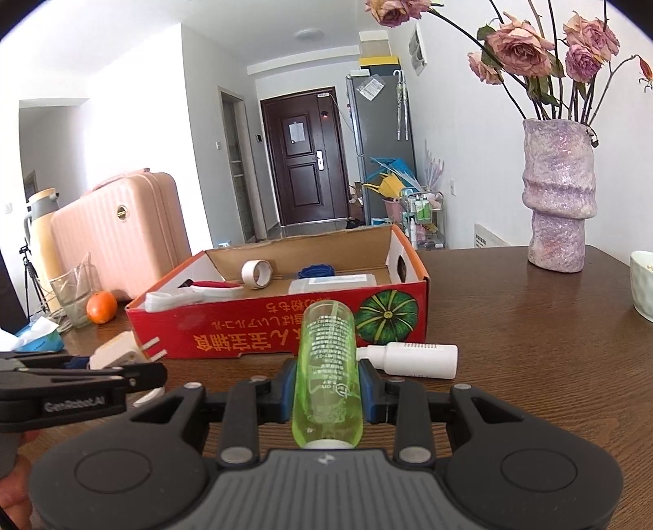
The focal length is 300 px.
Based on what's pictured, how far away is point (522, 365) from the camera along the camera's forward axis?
0.760ft

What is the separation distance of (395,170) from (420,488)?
2.31m

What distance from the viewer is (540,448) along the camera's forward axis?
49 millimetres

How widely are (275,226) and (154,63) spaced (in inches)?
124.10

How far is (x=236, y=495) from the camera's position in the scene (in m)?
0.04

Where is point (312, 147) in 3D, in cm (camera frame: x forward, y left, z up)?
(428.0, 22.1, 225.6)

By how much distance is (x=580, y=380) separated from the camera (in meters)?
0.19

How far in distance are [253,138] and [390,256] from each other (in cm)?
413.7

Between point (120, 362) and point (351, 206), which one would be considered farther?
point (351, 206)

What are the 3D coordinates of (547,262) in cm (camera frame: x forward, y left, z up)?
(39.5, -35.4, 5.3)

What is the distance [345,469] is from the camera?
5.2 centimetres

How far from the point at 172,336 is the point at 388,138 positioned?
289.1cm

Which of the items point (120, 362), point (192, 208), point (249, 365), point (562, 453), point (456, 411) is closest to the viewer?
point (562, 453)

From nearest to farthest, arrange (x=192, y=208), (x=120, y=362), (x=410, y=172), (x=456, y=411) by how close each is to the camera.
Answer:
(x=456, y=411)
(x=120, y=362)
(x=410, y=172)
(x=192, y=208)

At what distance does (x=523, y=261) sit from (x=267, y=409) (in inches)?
20.17

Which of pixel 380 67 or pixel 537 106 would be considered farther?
pixel 380 67

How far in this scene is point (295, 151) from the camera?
14.183ft

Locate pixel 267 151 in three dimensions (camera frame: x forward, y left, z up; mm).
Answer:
(4349, 938, 2250)

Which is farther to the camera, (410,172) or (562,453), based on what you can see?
(410,172)

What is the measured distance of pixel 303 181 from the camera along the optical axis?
14.807 feet

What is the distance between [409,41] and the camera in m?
1.72

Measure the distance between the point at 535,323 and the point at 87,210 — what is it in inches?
28.64

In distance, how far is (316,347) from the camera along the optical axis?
13.3 cm
